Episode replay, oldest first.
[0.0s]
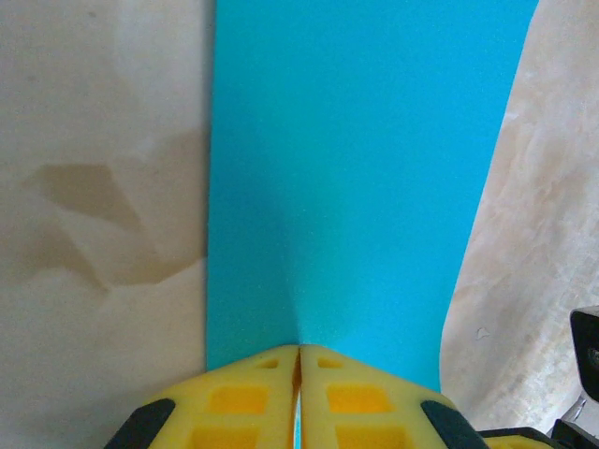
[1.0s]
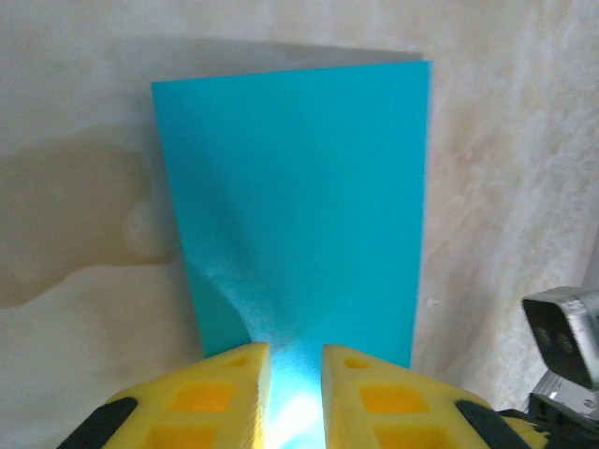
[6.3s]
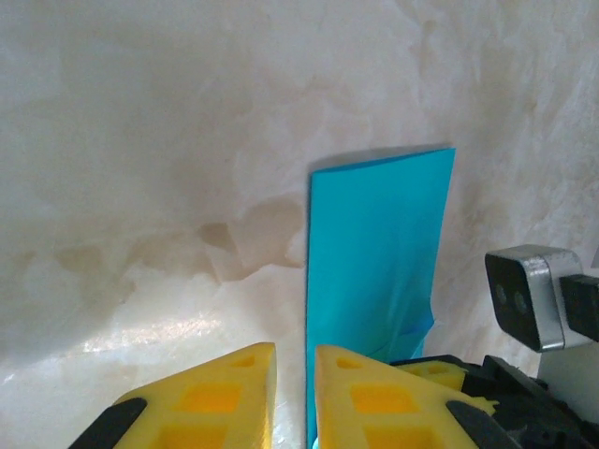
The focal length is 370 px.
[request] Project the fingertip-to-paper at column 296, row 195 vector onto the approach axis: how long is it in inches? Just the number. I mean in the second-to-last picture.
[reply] 0.7
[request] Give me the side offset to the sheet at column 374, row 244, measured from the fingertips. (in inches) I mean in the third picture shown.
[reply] right 1.3
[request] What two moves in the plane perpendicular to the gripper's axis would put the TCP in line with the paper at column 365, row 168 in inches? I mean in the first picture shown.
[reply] right 0.6, then up 1.9
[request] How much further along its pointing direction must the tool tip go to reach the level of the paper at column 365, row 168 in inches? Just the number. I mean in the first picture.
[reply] 0.5
